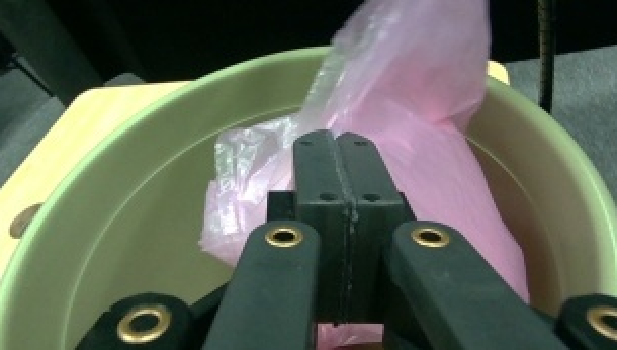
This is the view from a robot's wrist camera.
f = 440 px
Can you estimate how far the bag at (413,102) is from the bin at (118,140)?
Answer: Roughly 14.6 cm.
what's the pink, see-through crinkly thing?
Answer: it looks like a plastic bag or a sheet of plastic wrap.
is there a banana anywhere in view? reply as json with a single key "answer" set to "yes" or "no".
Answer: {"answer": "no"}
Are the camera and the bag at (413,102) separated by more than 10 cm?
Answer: Yep.
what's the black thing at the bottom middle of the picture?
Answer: it's the robot's gripper, with its two jaws closed together.
